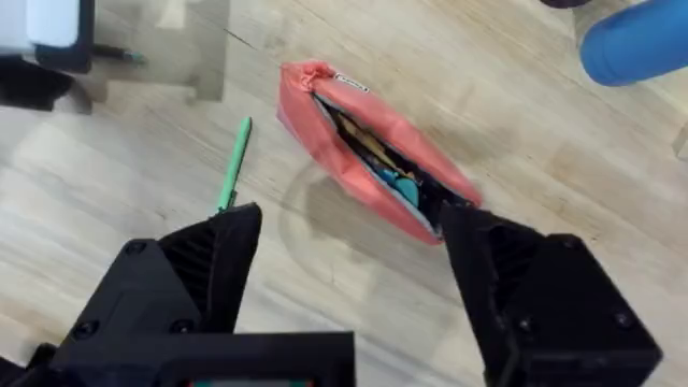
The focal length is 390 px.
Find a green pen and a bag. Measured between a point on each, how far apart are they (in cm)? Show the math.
Green pen: pixel (228, 195), depth ≈ 43.0 cm
Bag: pixel (390, 168), depth ≈ 40.8 cm
Offset across the image ≈ 17.7 cm
Depth offset = 43.0 − 40.8 = 2.2 cm
Total distance = √(offset across the image² + depth offset²) = √(17.7² + 2.2²) = 17.8 cm
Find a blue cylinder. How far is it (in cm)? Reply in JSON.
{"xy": [634, 48], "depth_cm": 36.4}
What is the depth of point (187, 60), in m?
0.42
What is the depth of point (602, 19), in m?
0.41
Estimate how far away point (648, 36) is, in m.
0.34
